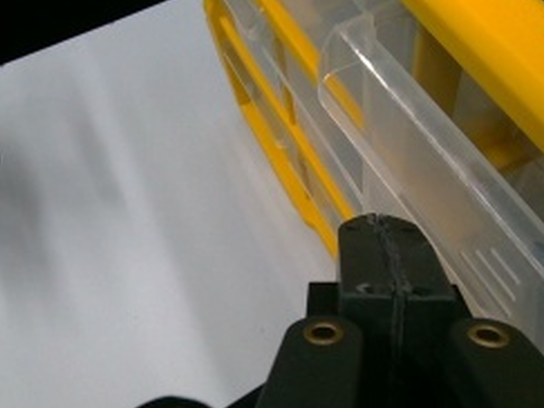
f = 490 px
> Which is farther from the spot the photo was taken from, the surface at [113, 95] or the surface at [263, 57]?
the surface at [113, 95]
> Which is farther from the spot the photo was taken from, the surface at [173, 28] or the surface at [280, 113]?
the surface at [173, 28]
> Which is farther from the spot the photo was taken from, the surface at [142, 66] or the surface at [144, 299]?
the surface at [142, 66]
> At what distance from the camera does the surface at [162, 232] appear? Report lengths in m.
0.439 m
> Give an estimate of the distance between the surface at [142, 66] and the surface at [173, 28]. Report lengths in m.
0.062 m
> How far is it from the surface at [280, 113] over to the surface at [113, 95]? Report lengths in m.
0.271 m
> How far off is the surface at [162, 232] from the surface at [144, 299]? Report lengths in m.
0.061 m
